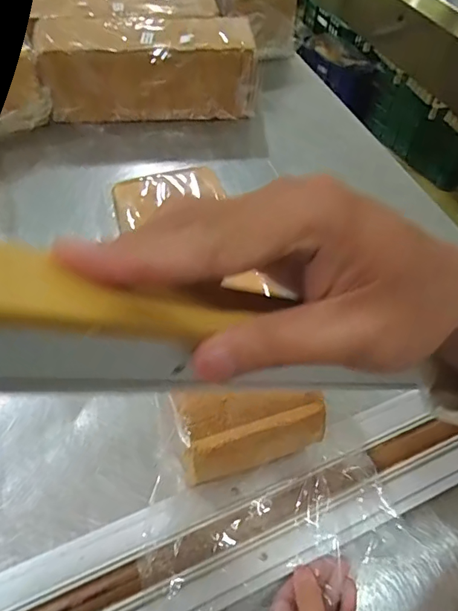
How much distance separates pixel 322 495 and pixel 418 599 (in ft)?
0.420

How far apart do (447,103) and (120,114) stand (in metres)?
1.145

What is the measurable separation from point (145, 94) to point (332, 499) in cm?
70.2

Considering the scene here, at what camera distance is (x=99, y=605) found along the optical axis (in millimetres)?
377

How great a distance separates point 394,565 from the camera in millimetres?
435

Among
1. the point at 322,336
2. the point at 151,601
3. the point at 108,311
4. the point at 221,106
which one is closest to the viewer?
the point at 108,311

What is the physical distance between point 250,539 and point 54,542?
7.13 inches

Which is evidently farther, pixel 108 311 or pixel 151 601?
pixel 151 601

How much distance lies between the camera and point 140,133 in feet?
2.816

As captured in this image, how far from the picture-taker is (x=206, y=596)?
38.2 centimetres

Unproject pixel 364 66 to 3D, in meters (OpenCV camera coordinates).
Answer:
(0.666, -1.178, 2.299)

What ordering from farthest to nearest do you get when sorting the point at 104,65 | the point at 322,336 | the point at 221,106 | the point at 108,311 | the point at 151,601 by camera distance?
the point at 221,106
the point at 104,65
the point at 151,601
the point at 322,336
the point at 108,311

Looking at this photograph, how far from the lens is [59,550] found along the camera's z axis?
16.01 inches

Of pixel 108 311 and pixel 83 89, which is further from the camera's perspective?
pixel 83 89

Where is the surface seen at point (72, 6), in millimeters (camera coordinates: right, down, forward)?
(-289, -550, 860)

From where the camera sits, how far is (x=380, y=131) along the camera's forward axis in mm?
2534

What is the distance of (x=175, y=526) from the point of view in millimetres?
411

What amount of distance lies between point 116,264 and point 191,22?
0.845 metres

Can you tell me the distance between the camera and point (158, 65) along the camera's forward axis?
2.536 feet

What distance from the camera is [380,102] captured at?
2.496 metres

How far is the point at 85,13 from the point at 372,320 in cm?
91.9

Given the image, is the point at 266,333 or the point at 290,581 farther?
the point at 290,581

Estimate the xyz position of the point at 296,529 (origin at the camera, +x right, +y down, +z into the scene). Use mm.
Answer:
(60, 200, 417)
